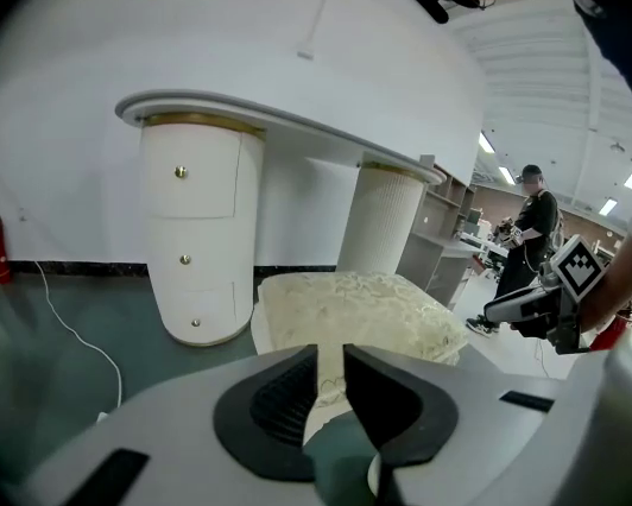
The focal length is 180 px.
[INFO] farther item, pixel x=443, y=126 vs the stool @ x=356, y=307: Pixel x=443, y=126.
[INFO] Euclidean distance the stool @ x=356, y=307 to pixel x=271, y=283: 15.9 cm.
[INFO] depth order pixel x=339, y=175 vs pixel x=438, y=328 - farther: Pixel x=339, y=175.
[INFO] measured depth of pixel x=271, y=283: 32.5 cm.
[INFO] pixel x=436, y=145 camera depth: 117.0 cm.
[INFO] line length pixel x=427, y=238 to pixel x=436, y=145: 81.7 cm.
[INFO] pixel x=314, y=250 distance from viewpoint: 116.6 cm.
[INFO] estimated depth of pixel x=427, y=238: 116.3 cm.
